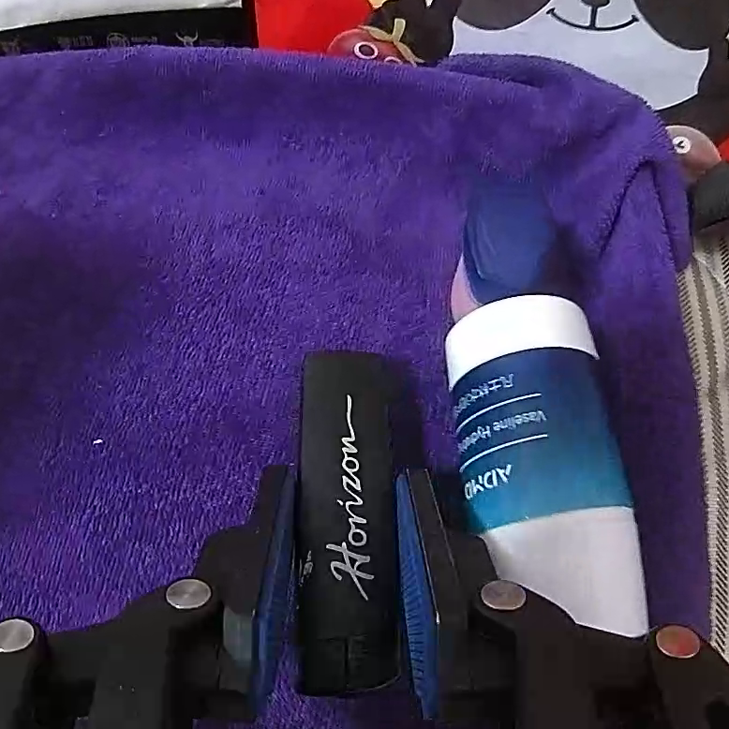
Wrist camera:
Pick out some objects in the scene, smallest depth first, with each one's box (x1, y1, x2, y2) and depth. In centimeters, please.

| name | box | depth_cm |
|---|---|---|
| white and blue bottle | [446, 183, 648, 636] | 10.0 |
| dark blue oval object | [462, 178, 559, 304] | 13.3 |

